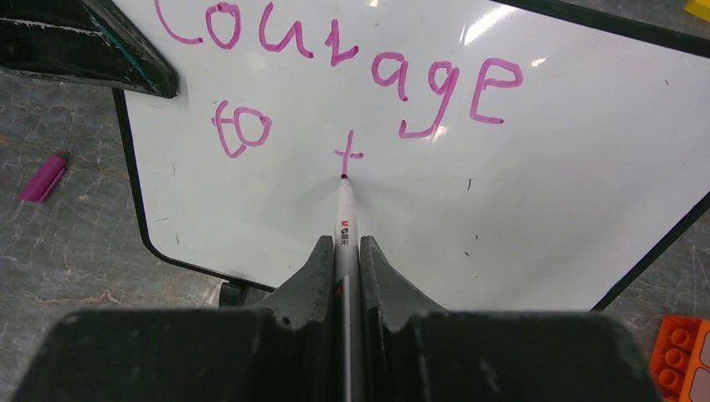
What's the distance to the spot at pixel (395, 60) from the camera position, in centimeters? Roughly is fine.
Roughly 16 centimetres
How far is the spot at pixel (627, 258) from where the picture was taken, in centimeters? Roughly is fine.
Roughly 20 centimetres
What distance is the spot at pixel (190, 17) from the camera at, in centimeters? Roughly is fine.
Roughly 16 centimetres
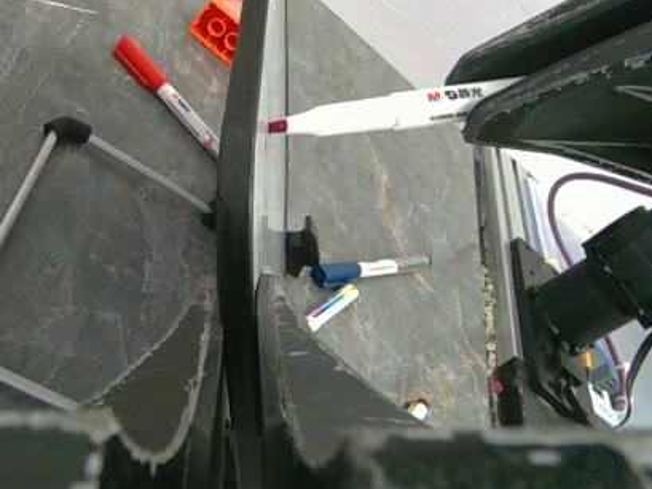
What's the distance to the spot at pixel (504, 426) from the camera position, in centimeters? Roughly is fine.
Roughly 49 centimetres
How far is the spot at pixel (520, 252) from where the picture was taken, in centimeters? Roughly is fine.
Roughly 65 centimetres
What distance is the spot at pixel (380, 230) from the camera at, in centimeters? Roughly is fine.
Roughly 53 centimetres
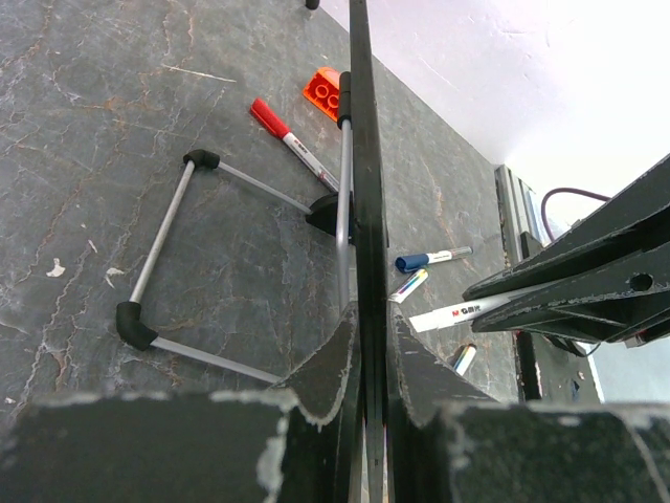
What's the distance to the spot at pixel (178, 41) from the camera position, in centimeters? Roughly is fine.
Roughly 40 centimetres
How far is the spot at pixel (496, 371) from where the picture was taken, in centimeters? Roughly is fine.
Roughly 41 centimetres
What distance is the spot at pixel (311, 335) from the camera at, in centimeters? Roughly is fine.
Roughly 30 centimetres
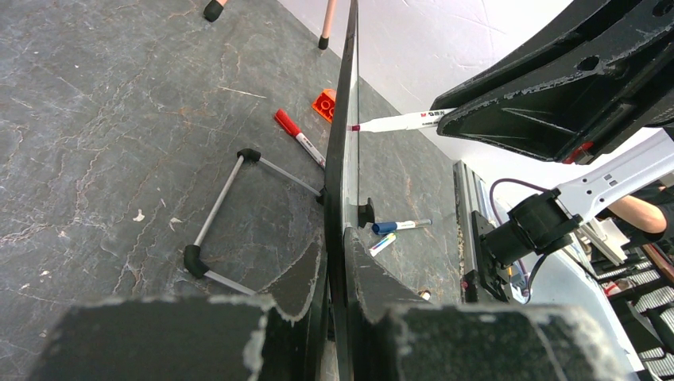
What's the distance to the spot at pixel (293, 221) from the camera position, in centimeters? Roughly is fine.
Roughly 35 centimetres
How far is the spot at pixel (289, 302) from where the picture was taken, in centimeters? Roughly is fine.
Roughly 7 centimetres
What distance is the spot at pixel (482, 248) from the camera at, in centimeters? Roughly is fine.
Roughly 57 centimetres
